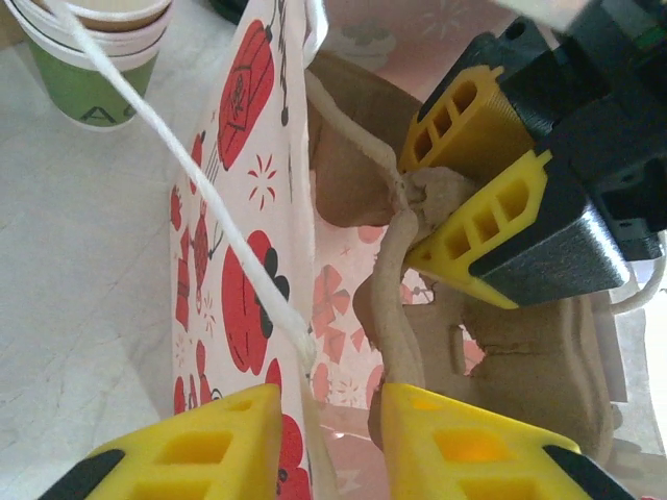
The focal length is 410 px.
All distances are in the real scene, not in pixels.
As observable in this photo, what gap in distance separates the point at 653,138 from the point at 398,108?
0.114 m

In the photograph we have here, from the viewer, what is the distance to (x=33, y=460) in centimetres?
25.8

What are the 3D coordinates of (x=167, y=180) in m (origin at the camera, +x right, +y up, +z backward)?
(-0.134, 0.059, -0.341)

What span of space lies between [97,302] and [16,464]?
10.8 cm

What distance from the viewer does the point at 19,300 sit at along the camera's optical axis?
0.275m

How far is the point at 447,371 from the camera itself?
0.168 meters

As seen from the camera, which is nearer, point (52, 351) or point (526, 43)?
point (526, 43)

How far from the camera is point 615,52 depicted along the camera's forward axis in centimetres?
9.9

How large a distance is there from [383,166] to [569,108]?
0.220ft

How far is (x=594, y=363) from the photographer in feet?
0.488

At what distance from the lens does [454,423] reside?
71mm

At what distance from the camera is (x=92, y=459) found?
0.199 ft

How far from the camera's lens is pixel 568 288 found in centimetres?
12.7

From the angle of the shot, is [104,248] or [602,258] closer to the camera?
[602,258]

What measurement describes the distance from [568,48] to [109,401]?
324 millimetres

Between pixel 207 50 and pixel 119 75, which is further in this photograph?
pixel 207 50

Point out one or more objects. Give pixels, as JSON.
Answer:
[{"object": "bag wall", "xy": [250, 302]}]

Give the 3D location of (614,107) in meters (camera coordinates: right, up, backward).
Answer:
(0.067, 0.034, -0.095)
